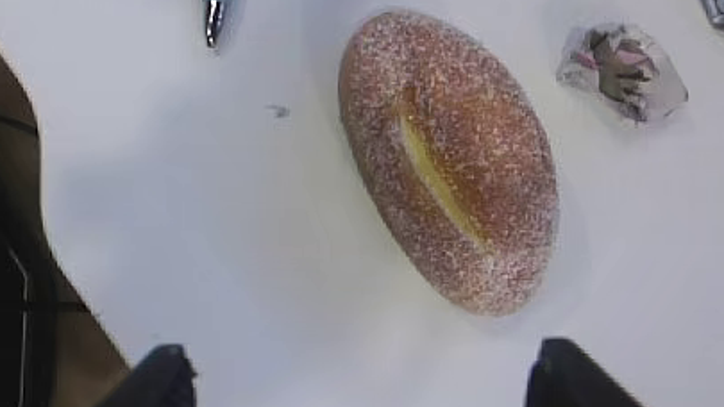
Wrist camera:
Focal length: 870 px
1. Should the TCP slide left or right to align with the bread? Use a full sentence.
To center on the bread, the arm must translate right.
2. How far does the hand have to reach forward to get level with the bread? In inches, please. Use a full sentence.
Moving straight along its axis, the tool tip reaches the level of the bread after 6.4 inches.
